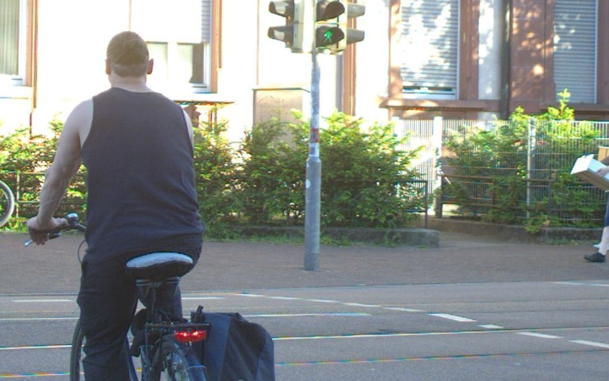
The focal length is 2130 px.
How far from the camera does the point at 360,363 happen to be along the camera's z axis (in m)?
13.5

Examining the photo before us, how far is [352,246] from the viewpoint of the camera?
25272 millimetres

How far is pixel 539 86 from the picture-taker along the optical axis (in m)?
31.1

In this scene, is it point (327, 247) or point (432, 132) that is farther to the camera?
point (432, 132)

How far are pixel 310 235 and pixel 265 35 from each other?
436 centimetres

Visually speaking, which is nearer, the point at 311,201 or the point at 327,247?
the point at 327,247

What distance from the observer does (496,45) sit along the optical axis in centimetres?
3083

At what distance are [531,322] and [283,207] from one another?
9.39 metres

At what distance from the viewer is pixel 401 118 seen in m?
30.0

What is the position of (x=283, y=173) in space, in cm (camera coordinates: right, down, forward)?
(-25, -20, 2560)

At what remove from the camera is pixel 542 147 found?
88.4ft

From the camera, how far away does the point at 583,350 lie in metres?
14.7

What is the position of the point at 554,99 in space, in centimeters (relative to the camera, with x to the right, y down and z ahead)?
(366, -131, 3117)

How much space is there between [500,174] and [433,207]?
2.17 m

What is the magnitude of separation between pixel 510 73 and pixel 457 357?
682 inches

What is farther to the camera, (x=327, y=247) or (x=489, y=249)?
(x=489, y=249)

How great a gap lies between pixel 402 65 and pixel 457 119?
1198 millimetres

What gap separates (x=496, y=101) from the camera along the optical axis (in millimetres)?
30853

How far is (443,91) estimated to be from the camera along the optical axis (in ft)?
101

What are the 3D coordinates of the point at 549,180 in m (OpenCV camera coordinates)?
(3.06, -0.12, 26.59)

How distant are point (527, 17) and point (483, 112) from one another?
1.54 m
